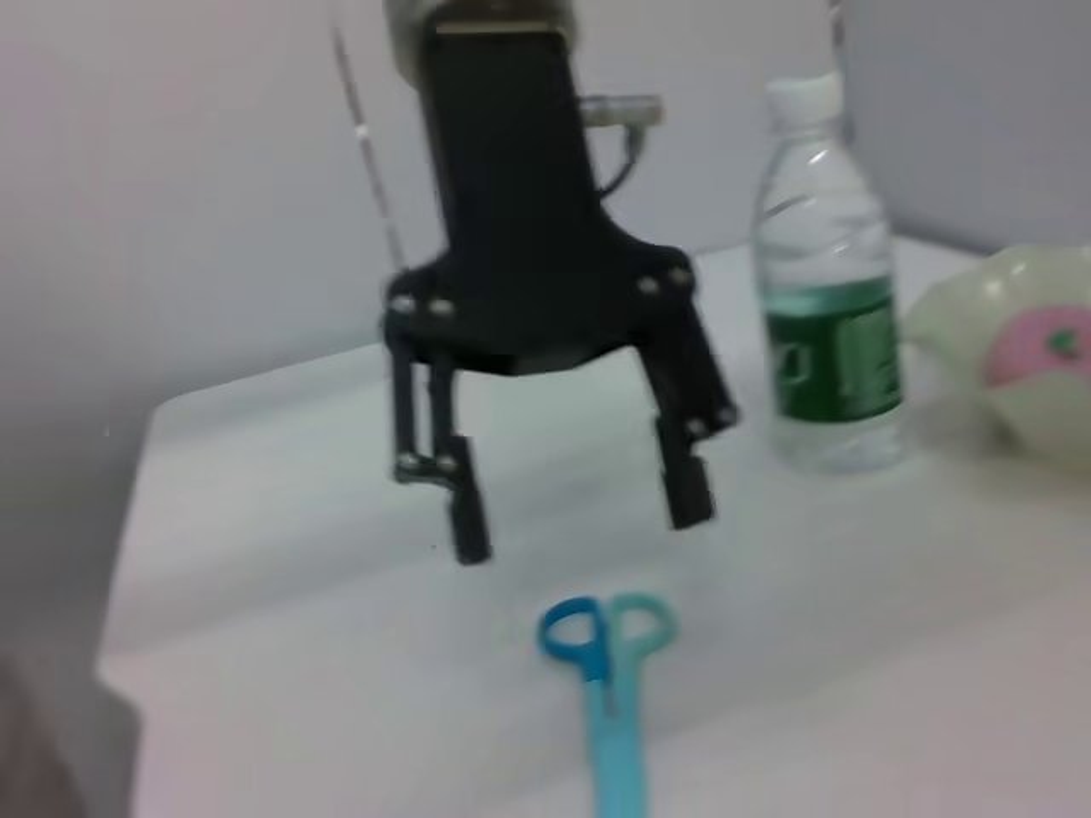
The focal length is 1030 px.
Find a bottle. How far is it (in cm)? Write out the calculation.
Pixel: (824, 251)
Endpoints: (803, 80), (847, 472)
Size in pixels = √((847 - 803)² + (472 - 80)²) = 394 px
Physical size ≈ 17.3 cm
Depth = focal length × physical size / size in pixels = 1030 × 17.3 / 394 = 45.2 cm
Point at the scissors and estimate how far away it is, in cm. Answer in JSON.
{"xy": [607, 660], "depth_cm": 37.2}
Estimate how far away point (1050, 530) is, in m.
0.404
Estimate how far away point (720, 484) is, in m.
0.492
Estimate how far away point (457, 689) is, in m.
0.382
